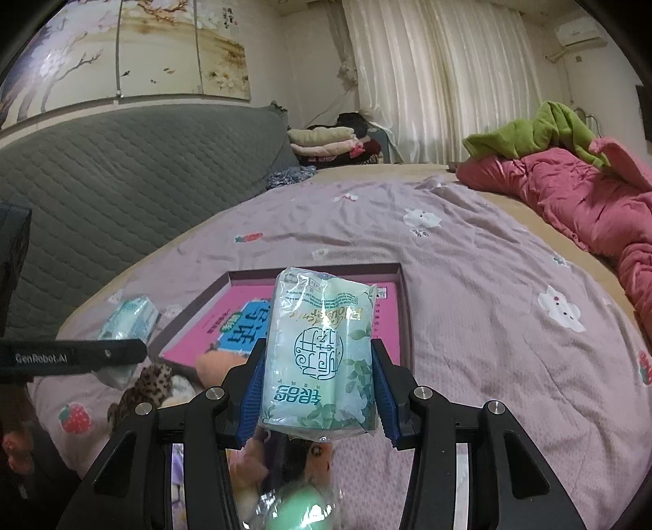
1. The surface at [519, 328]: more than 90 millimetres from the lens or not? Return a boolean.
True
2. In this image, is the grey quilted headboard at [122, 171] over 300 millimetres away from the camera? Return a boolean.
True
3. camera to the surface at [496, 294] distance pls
287 millimetres from the camera.
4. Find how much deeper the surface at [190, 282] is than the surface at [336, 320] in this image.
Roughly 356 millimetres.
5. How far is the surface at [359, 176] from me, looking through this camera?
I'd say 1226 millimetres.
